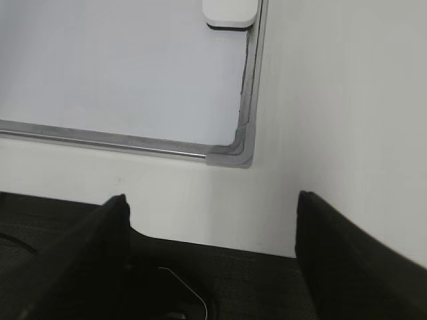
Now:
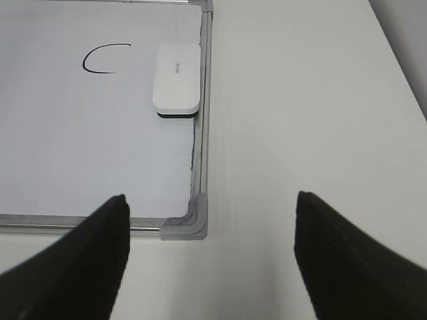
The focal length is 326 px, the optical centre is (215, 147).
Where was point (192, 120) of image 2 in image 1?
[246, 34]
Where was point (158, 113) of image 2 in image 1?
[208, 24]
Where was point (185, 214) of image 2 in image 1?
[232, 143]
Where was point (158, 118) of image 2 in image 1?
[208, 29]
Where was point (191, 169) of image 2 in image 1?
[240, 93]
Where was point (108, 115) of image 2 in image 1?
[153, 22]
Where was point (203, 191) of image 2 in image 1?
[251, 120]
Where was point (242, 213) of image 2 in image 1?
[291, 146]
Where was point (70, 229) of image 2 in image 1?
[119, 146]
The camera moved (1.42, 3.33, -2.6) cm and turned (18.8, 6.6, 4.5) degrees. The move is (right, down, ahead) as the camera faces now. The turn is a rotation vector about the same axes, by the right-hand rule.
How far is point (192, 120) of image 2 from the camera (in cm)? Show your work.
Match in image 1: (246, 34)
Lens distortion: small
With the camera's turn undone = (246, 34) rotated by (-18.8, -6.6, -4.5) degrees = (203, 145)
Disparity in y = 145 − 120 = 25 px
Pixels from centre = 145 − 147 = -2 px
Depth = (focal length × move down − pixels from centre × move ahead) / disparity = (326 × 3.33 − (-2) × (-2.6)) / 25 = (1085.58 − 5.2) / 25 = 1080.38 / 25 = 43.2 cm
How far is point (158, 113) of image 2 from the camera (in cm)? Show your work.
Match in image 1: (208, 24)
Lens distortion: small
With the camera's turn undone = (208, 24) rotated by (-18.8, -6.6, -4.5) degrees = (166, 138)
Disparity in y = 138 − 113 = 25 px
Pixels from centre = 138 − 147 = -9 px
Depth = (focal length × move down − pixels from centre × move ahead) / disparity = (326 × 3.33 − (-9) × (-2.6)) / 25 = (1085.58 − 23.4) / 25 = 1062.18 / 25 = 42.5 cm
